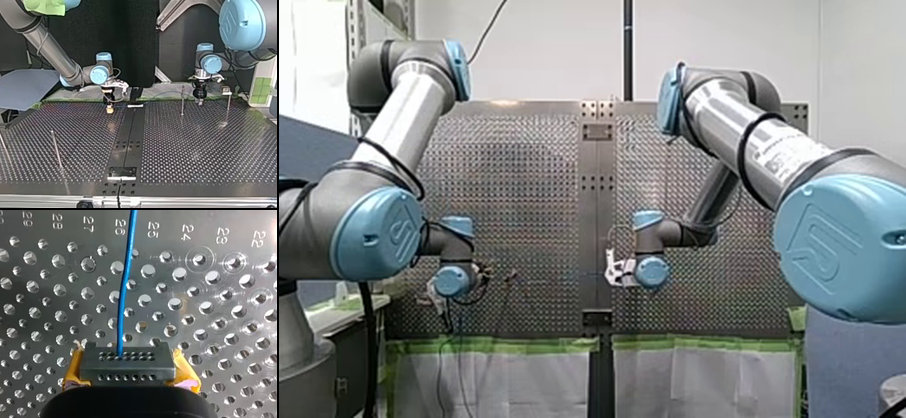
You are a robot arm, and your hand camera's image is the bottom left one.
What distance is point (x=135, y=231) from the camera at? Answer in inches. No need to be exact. 6 in
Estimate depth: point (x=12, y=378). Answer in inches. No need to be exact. 8 in
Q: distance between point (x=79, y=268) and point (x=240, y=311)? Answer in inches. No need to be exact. 4 in
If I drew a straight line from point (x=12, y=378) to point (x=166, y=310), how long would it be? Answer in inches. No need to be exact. 6 in
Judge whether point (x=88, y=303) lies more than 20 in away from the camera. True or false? false
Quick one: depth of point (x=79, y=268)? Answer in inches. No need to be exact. 7 in
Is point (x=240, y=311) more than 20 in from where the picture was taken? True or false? false
